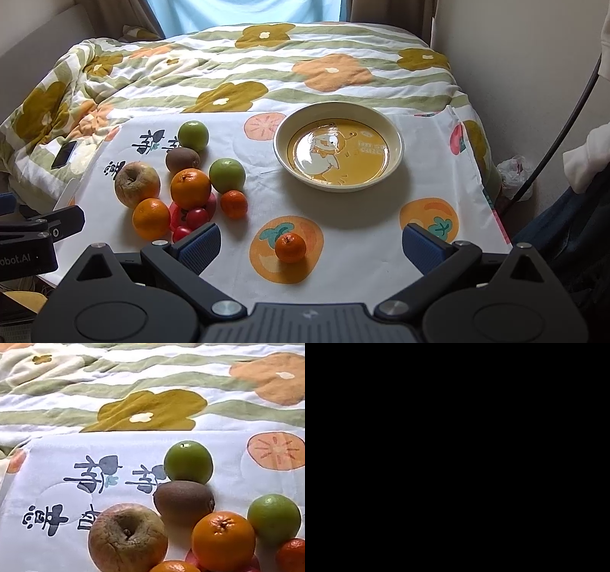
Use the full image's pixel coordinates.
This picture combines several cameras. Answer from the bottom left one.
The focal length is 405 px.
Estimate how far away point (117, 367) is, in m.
1.128
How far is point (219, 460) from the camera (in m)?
0.510
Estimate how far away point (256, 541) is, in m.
0.410
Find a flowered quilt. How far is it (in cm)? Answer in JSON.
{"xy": [181, 367], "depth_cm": 108.1}
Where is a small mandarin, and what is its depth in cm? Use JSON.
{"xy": [297, 557], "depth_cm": 35.9}
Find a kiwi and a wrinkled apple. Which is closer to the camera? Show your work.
Kiwi: at (182, 501), depth ~ 41.7 cm
Wrinkled apple: at (127, 539), depth ~ 35.1 cm
Compare the depths: 35.1 < 41.7
Closer to the camera: wrinkled apple
